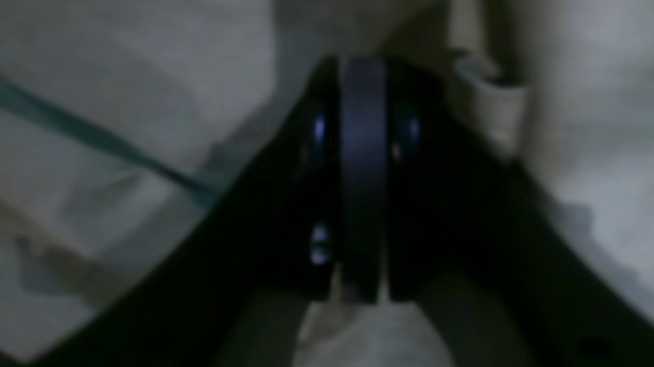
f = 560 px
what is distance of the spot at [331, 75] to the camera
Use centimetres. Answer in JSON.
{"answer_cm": 10.9}
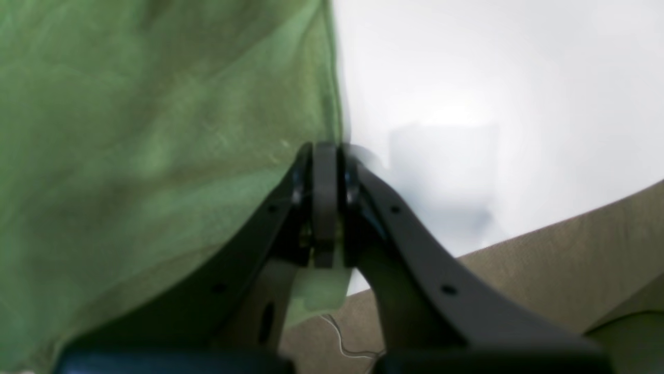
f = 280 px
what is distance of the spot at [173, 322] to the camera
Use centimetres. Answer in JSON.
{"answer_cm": 5.1}
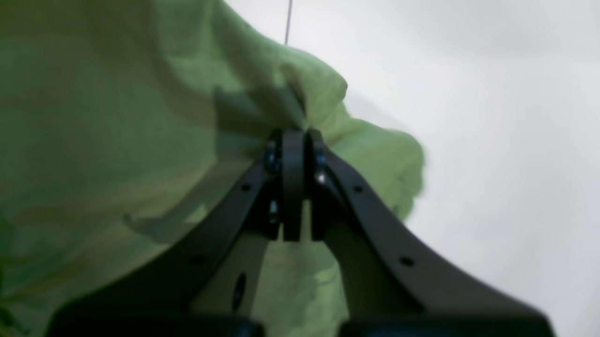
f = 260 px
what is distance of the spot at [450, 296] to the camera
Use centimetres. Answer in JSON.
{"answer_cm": 4.7}
